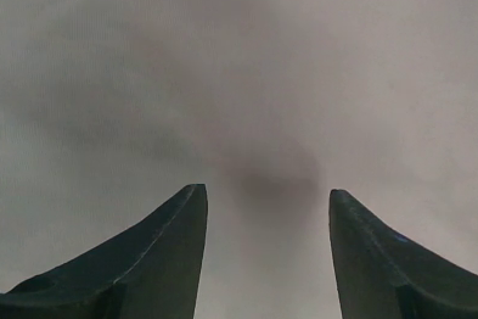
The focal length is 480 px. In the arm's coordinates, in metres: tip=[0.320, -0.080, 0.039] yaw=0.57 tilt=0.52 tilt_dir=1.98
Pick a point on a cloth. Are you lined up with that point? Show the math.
Cloth: at (421, 28)
Where the gripper would land: (261, 173)
Offset right in the image: about 0.050 m
Offset up in the image: about 0.050 m
Image right, in the arm's axes = (cos(yaw), sin(yaw)) = (cos(0.57), sin(0.57)) = (0.842, 0.540)
Image up, in the arm's axes = (-sin(yaw), cos(yaw)) = (-0.540, 0.842)
Move = offset right * image right + offset up * image up = 0.050 * (0.842, 0.540) + 0.050 * (-0.540, 0.842) = (0.015, 0.069) m
Goal = tip + move = (0.320, -0.080) + (0.015, 0.069) = (0.335, -0.011) m
Distance to move = sqrt(0.015^2 + 0.069^2) = 0.071 m
Lined up (within 0.02 m)? 0.071 >= 0.02, so no
